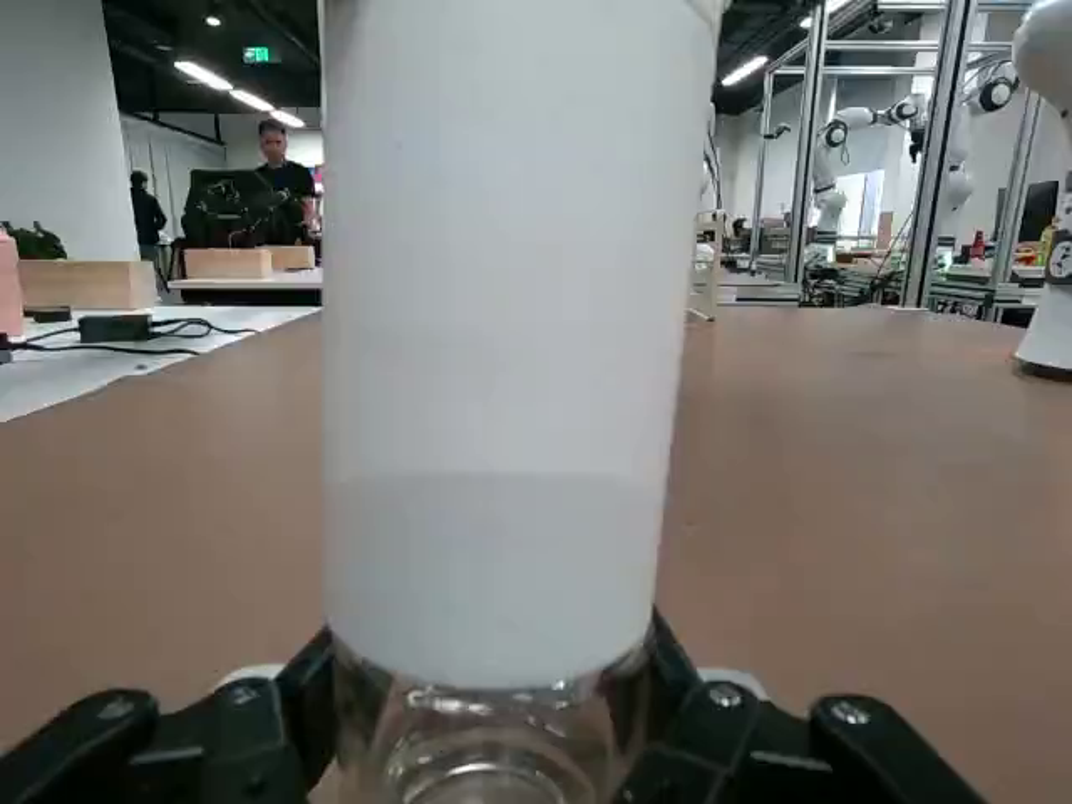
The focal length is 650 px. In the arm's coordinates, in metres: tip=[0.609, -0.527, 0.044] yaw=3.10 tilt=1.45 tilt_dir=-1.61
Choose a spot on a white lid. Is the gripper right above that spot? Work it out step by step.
White lid: at (505, 334)
Where the gripper would land: (508, 788)
Offset right in the picture ≈ 0.006 m
Offset up in the picture ≈ -0.056 m (measured parallel to the ground, though from here the point appears above the landing spot)
Picture right, in the arm's axes = (cos(yaw), sin(yaw)) = (cos(3.10), sin(3.10)) = (-0.999, 0.042)
Picture up, in the arm's axes = (-sin(yaw), cos(yaw)) = (-0.042, -0.999)
Move = offset right · picture right + offset up · picture up = 0.006 · (-0.999, 0.042) + (-0.056) · (-0.042, -0.999) = (-0.004, 0.056) m
Target = tip + move = (0.609, -0.527) + (-0.004, 0.056) = (0.605, -0.471) m
Distance to move = √((-0.004)² + 0.056²) = 0.056 m
Lined up (within 0.02 m)? 0.056 ≥ 0.02, so no
